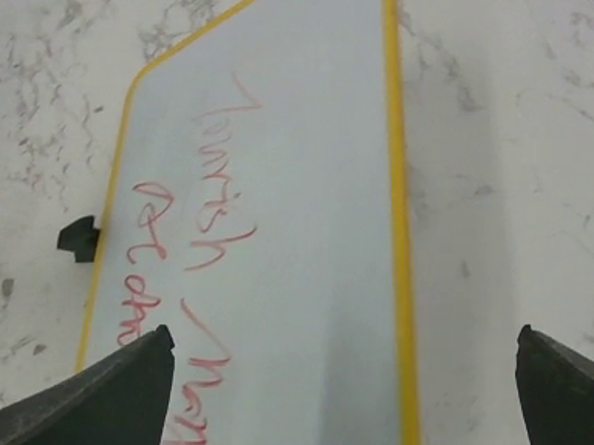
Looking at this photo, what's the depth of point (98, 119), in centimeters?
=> 45.4
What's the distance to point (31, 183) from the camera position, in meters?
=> 0.431
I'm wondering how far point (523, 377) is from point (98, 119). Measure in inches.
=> 15.3
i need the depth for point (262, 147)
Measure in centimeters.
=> 30.1
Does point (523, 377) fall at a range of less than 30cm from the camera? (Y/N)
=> Y
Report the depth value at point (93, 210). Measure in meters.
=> 0.417
